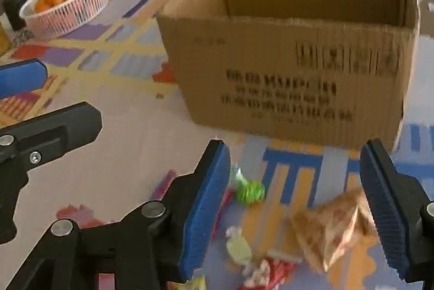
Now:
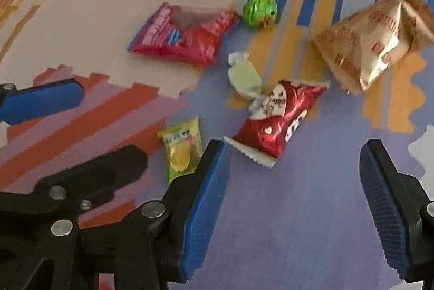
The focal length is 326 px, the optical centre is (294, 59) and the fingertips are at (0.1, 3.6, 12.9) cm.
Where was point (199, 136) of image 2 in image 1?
out of view
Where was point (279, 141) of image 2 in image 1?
out of view
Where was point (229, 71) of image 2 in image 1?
[227, 243]
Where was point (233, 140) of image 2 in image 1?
out of view
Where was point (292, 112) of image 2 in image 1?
[273, 282]
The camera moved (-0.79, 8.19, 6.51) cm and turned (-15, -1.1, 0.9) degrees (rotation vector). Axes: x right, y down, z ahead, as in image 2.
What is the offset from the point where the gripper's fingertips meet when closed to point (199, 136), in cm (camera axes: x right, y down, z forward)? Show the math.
Match in image 1: out of view, so can't triangulate
Depth by eye ~ 18.2 cm
Right of the camera ~ -5.6 cm
Down from the camera ~ 4.5 cm
Offset = (right, down, depth) - fingertips = (-5.6, 4.5, 18.2) - (0.1, 3.6, 12.9) = (-5.7, 0.9, 5.3) cm
If I closed now, would that point be between the fingertips? no
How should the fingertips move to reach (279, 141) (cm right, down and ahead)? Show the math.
Match in image 1: out of view, so can't triangulate
Depth by eye ~ 17.2 cm
Right of the camera = (x - centre x) * depth / focal length = (279 - 294) * 17.2 / 326 = -0.8 cm
Down from the camera = (y - centre y) * depth / focal length = (141 - 59) * 17.2 / 326 = 4.3 cm
Offset = (right, down, depth) - fingertips = (-0.8, 4.3, 17.2) - (0.1, 3.6, 12.9) = (-0.9, 0.7, 4.3) cm
If I closed now, would that point be between the fingertips? no
